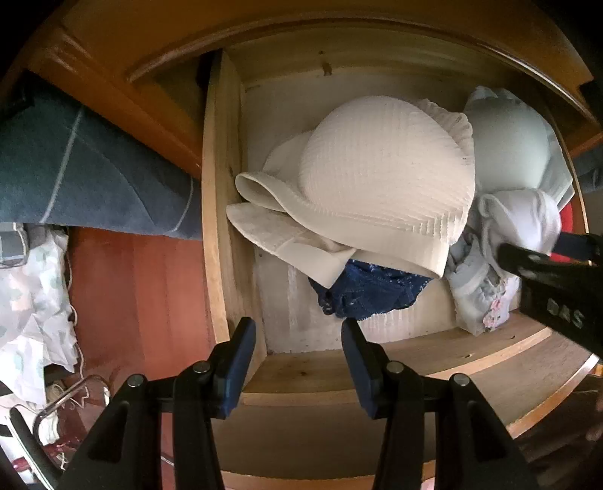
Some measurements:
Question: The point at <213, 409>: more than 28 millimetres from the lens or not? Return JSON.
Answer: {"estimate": true}

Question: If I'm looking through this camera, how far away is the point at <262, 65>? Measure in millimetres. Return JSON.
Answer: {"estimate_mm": 167}

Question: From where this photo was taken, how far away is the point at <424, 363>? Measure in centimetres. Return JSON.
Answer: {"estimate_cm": 12.4}

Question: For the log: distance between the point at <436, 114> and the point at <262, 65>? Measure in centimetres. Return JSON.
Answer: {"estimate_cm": 16.8}

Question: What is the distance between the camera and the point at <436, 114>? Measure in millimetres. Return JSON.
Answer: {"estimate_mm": 110}

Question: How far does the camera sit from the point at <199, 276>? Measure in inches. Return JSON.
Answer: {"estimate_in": 18.6}

